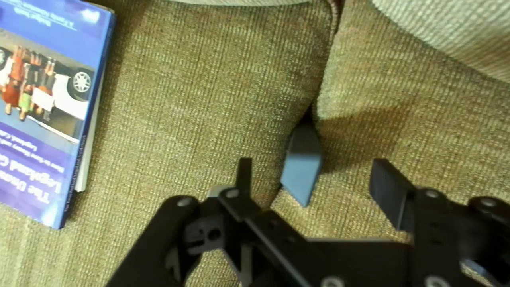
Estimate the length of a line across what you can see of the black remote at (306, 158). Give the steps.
Real span ≈ 2.8 cm
Endpoints: (286, 153), (322, 162)
Span in pixels = √((322 − 286)² + (162 − 153)²) = 37 px
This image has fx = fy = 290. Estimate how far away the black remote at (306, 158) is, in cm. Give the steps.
Depth = focal length × real span / span in pixels = 290 × 2.8 / 37 = 21.9 cm
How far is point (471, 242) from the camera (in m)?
0.11
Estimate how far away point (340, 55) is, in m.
0.27
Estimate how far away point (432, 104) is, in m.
0.24
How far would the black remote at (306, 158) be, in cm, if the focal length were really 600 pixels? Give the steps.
Depth = focal length × real span / span in pixels = 600 × 2.8 / 37 = 45.4 cm
